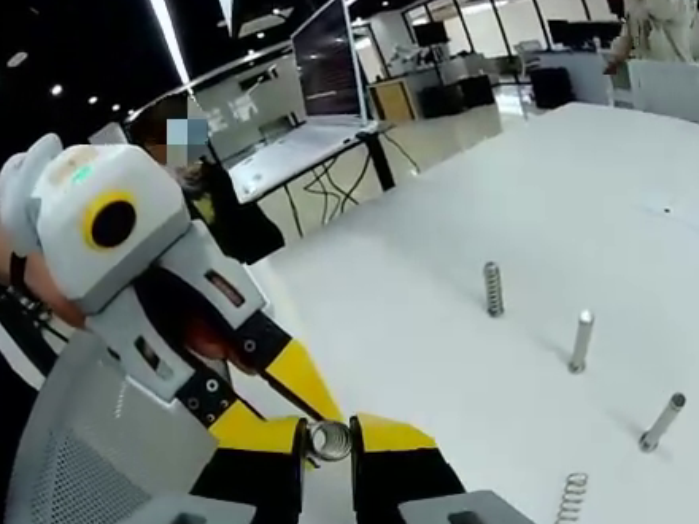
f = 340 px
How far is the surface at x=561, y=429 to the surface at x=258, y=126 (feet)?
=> Estimated: 19.7 feet.
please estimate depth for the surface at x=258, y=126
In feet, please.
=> I'd say 17.6 feet.
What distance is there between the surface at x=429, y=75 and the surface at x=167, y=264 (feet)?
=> Estimated: 17.5 feet.
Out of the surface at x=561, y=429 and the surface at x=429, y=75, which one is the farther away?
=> the surface at x=429, y=75
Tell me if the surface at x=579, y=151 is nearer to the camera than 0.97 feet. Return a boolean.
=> False
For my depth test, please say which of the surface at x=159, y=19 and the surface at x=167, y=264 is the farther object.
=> The more distant is the surface at x=159, y=19.
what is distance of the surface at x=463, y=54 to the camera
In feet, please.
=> Depth: 15.0 feet.
